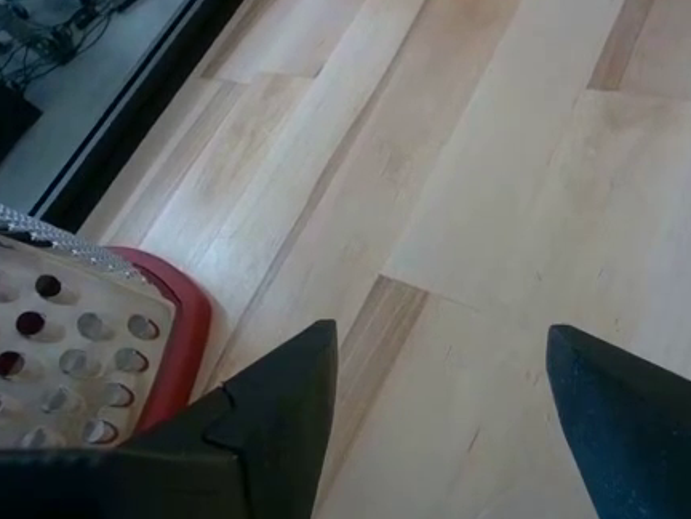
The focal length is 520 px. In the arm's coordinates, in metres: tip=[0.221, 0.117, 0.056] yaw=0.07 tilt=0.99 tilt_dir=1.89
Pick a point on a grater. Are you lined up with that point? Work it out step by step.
Grater: at (24, 329)
Where the gripper would land if it went straight down: (498, 417)
Error right in the picture ≈ -0.130 m
Error up in the picture ≈ 0.022 m
Picture right, in the arm's axes = (cos(yaw), sin(yaw)) = (cos(0.07), sin(0.07)) = (0.998, 0.070)
Picture up, in the arm's axes = (-sin(yaw), cos(yaw)) = (-0.070, 0.998)
Move = error right × picture right + error up × picture up = -0.130 × (0.998, 0.070) + 0.022 × (-0.070, 0.998) = (-0.131, 0.013) m
Target = tip + move = (0.221, 0.117) + (-0.131, 0.013) = (0.090, 0.130) m
Distance to move = √((-0.131)² + 0.013²) = 0.132 m
Lined up (within 0.02 m)? 0.132 ≥ 0.02, so no
